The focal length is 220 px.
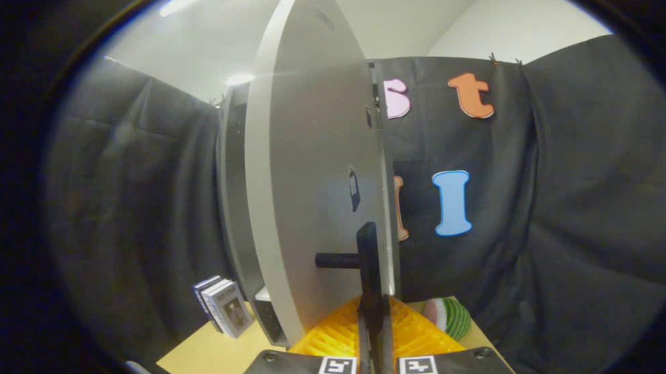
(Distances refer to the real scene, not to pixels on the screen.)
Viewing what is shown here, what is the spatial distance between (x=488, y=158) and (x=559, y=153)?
319 mm

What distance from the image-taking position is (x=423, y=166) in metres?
0.792

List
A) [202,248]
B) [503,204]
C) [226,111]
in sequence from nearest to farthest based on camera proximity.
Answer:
1. [226,111]
2. [503,204]
3. [202,248]

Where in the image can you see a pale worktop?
(208, 362)

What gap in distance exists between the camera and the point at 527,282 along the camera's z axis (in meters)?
0.611

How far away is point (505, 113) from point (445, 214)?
565 millimetres

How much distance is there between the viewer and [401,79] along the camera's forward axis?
31.45 inches

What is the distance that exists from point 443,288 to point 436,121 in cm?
82.8

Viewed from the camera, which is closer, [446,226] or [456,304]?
[456,304]

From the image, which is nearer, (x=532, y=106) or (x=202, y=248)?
(x=532, y=106)

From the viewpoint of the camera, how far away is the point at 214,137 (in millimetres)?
1175

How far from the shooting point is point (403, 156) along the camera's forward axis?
0.815 meters

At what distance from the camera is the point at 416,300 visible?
32.73 inches

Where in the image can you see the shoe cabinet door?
(317,180)

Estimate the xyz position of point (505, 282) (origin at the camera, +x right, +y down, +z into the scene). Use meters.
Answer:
(0.778, 0.498, 0.692)

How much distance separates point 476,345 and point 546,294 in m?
0.475

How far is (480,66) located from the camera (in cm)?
67.7

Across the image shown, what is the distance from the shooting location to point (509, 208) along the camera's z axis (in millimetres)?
671

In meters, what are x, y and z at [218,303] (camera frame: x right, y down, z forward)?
(-0.440, 0.446, 0.608)
